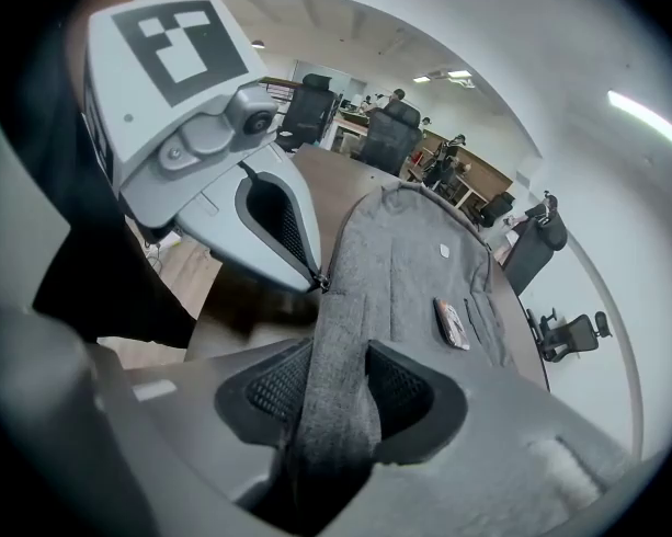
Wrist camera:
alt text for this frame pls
Fisheye view of grippers with dark textured pads holding a grey fabric bag on a table in an office.
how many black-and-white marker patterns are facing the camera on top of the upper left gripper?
Just one
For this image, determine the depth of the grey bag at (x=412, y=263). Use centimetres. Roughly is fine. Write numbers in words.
twenty centimetres
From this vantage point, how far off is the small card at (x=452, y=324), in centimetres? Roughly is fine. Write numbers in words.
seventeen centimetres
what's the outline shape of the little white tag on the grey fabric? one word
Square
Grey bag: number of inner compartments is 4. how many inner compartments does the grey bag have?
4 compartments
